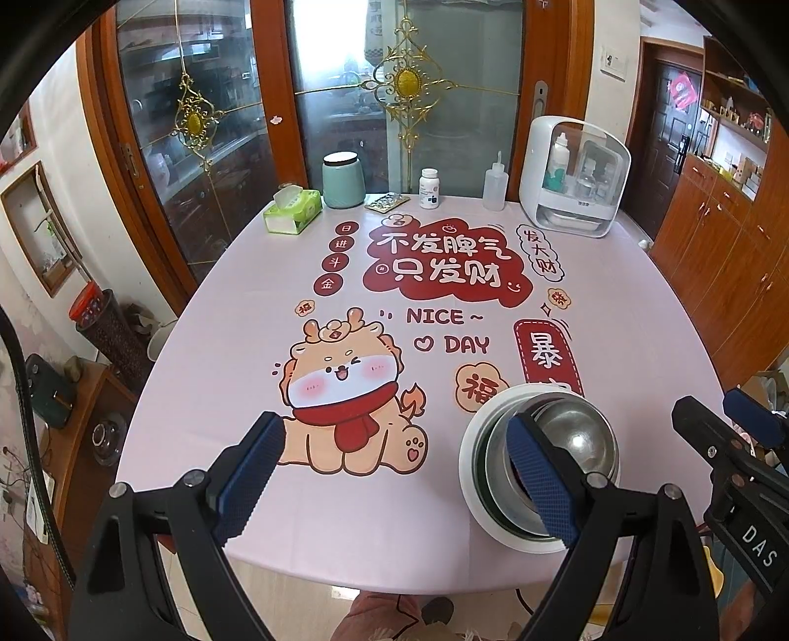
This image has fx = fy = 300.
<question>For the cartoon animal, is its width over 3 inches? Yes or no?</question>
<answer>Yes</answer>
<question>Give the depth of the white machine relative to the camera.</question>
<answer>22.3 inches</answer>
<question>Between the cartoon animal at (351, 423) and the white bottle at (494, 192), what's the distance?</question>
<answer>26.3 inches</answer>
